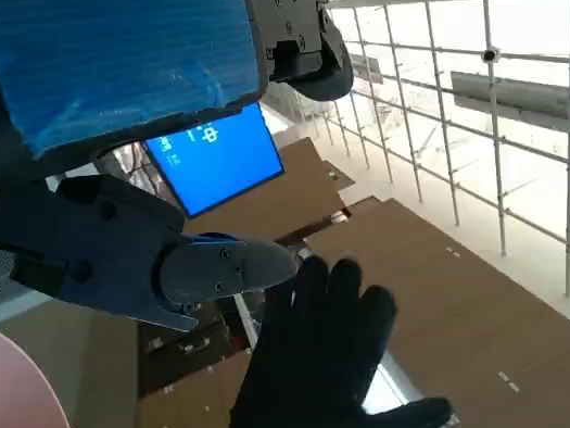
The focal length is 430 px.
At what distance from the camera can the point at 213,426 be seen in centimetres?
226.2

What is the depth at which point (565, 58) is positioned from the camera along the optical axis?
2.54 meters

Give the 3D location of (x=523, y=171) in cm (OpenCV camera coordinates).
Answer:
(171.9, -30.9, 311.5)

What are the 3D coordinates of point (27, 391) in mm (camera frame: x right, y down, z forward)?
(-199, 138, 318)

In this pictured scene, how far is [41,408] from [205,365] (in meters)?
2.47

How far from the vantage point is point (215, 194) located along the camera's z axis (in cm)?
113.7

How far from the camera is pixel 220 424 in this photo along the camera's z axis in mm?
2268

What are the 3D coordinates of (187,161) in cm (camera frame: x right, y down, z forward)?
(-25.0, -13.5, 108.4)

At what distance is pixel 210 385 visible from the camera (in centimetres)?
249.6

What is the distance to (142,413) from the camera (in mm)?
2407

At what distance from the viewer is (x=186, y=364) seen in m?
2.68

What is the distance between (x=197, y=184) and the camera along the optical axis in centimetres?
111.0

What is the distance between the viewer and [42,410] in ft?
1.05
